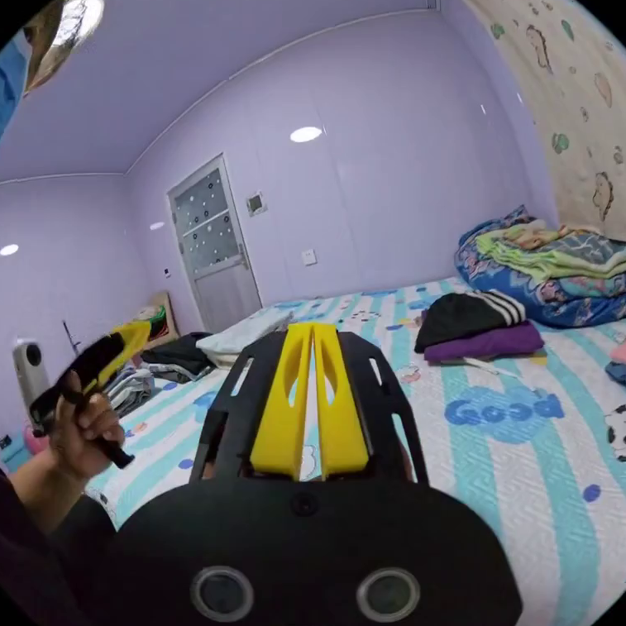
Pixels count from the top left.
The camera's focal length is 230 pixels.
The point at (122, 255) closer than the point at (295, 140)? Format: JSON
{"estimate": false}
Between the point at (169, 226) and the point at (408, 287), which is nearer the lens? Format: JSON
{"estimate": "point at (408, 287)"}
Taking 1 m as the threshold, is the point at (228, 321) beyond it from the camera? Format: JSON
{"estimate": true}
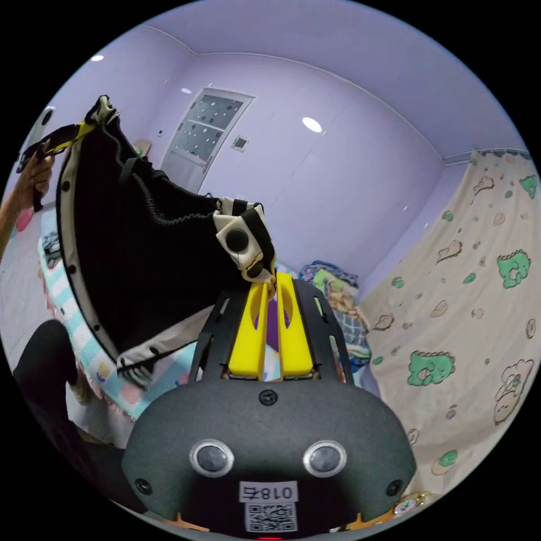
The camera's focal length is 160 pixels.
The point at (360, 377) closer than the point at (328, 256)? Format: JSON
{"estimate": true}
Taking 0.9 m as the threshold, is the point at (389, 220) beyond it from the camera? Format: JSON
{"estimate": true}
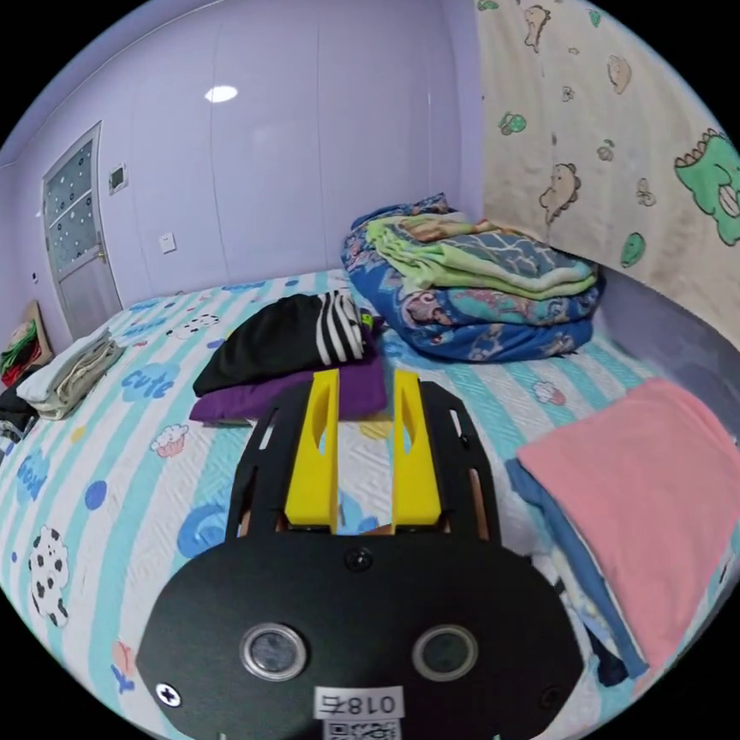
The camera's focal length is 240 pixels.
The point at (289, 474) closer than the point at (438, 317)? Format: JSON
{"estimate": true}
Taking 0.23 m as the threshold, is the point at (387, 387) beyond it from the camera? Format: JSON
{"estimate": true}
